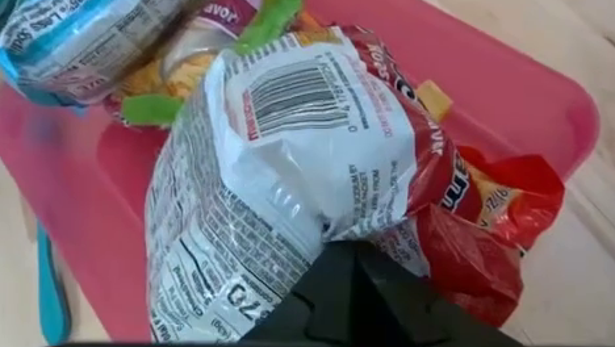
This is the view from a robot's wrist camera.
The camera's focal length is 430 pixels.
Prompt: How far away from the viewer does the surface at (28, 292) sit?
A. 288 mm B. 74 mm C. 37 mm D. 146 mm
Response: A

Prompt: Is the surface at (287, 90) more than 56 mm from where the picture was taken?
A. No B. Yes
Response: B

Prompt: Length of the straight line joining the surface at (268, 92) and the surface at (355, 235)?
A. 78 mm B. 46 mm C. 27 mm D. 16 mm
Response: B

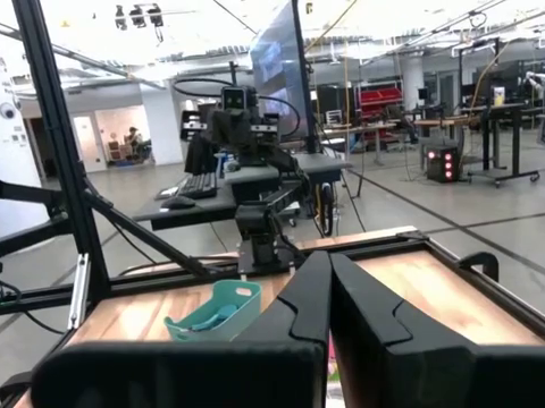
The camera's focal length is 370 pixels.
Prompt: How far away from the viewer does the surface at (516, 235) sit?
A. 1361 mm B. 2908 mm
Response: B

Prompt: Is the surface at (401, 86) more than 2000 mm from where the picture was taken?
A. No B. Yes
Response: B

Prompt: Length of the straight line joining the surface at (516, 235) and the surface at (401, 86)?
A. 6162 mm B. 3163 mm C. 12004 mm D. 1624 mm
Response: B

